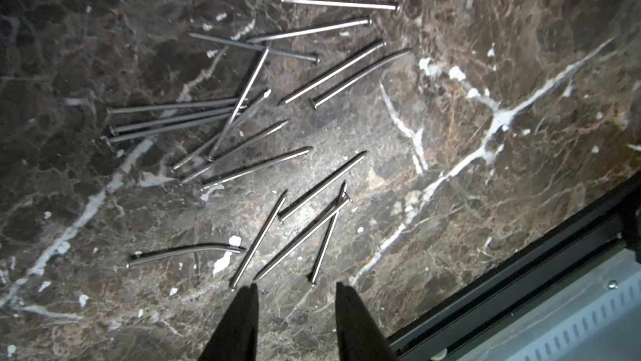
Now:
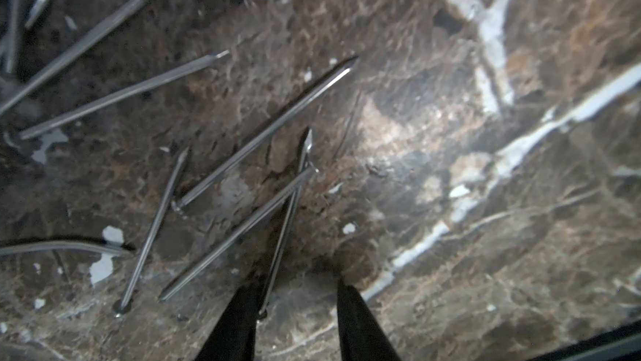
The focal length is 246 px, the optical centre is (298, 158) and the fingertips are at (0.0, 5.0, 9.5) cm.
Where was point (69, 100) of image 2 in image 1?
[230, 168]
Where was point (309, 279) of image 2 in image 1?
[339, 260]
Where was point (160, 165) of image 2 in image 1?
[270, 200]
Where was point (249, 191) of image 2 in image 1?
[313, 212]
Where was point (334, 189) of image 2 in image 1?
[354, 209]
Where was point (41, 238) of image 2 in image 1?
[189, 245]
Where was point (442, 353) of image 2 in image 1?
[405, 299]
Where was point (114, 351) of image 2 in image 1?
[215, 322]
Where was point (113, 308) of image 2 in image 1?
[224, 289]
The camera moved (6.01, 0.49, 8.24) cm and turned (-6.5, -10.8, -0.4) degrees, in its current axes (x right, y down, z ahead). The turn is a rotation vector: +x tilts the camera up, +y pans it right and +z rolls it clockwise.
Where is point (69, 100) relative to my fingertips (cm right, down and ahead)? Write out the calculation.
Same point in image 1: (230, 168)
Lens distortion: small
With the camera's turn undone = (230, 168) rotated by (6.5, 10.8, 0.4) degrees = (278, 140)
Parallax in x = 278 − 69 = 209 px
Pixels from centre = 278 − 298 = -20 px
Depth = (focal length × move right − pixels from centre × move ahead) ÷ parallax = (246 × 6.01 − (-20) × 8.24) ÷ 209 = (1478.46 − (-164.8)) ÷ 209 = 1643.26 ÷ 209 = 7.9 cm
Right of the camera ≈ -7.3 cm
Down from the camera ≈ -1.7 cm
From the fingertips = (right, down, depth) − fingertips = (-7.3, -1.7, 7.9) − (0.0, 5.0, 9.5) = (-7.3, -6.7, -1.6) cm
If I closed now, would that point be between the fingertips? no
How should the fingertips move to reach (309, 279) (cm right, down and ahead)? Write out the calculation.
Same point in image 1: (339, 260)
Lens distortion: small
With the camera's turn undone = (339, 260) rotated by (6.5, 10.8, 0.4) degrees = (385, 233)
Parallax in x = 385 − 309 = 76 px
Pixels from centre = 385 − 298 = 87 px
Depth = (focal length × move right − pixels from centre × move ahead) ÷ parallax = (246 × 6.01 − 87 × 8.24) ÷ 76 = (1478.46 − 716.88) ÷ 76 = 761.58 ÷ 76 = 10.0 cm
Right of the camera ≈ 0.4 cm
Down from the camera ≈ 4.6 cm
From the fingertips = (right, down, depth) − fingertips = (0.4, 4.6, 10.0) − (0.0, 5.0, 9.5) = (0.4, -0.4, 0.5) cm
If I closed now, would that point be between the fingertips? maybe
